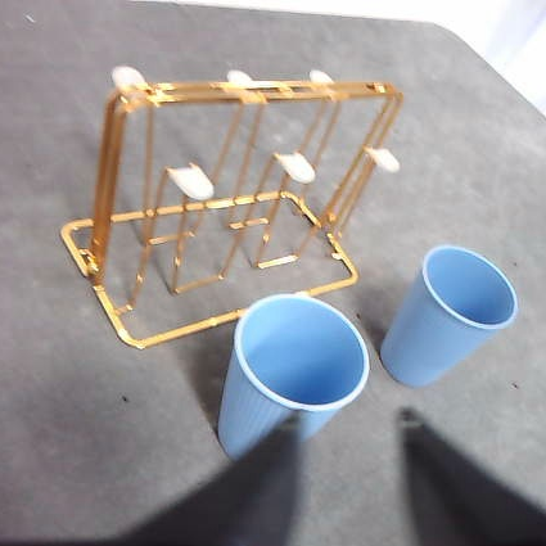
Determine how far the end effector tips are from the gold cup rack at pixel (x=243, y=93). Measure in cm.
approximately 29.0 centimetres

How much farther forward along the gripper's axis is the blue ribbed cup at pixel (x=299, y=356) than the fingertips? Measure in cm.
approximately 25.5 centimetres

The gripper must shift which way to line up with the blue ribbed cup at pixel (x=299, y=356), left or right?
left

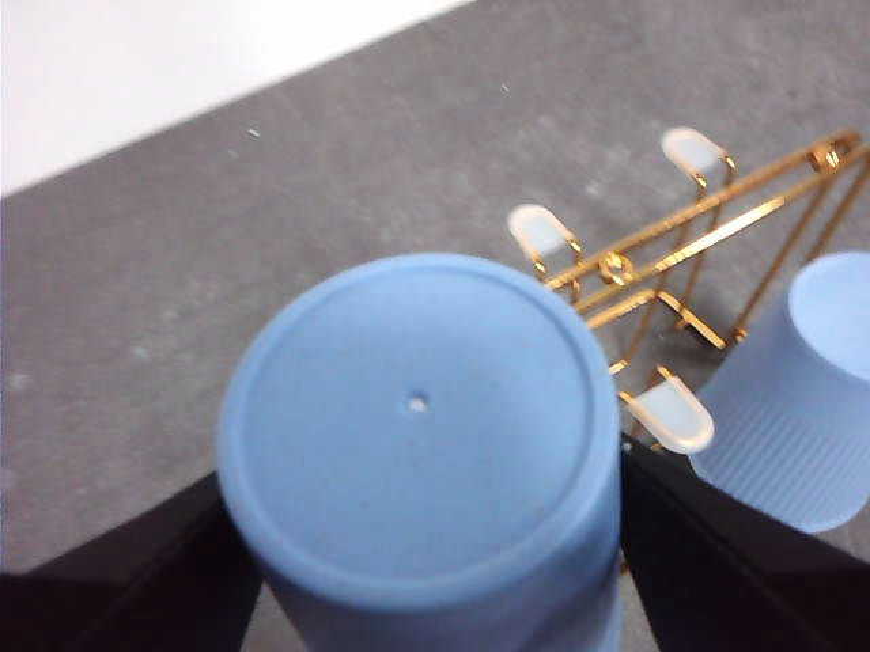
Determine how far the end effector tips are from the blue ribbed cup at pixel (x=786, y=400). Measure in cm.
approximately 16.1 centimetres

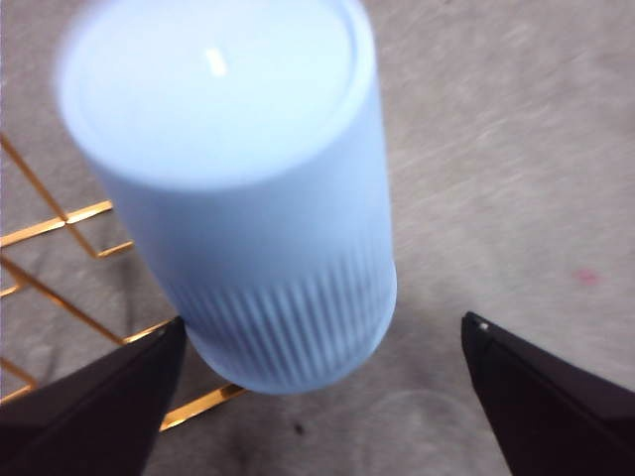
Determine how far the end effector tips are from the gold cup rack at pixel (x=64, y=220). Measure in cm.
approximately 19.1 centimetres

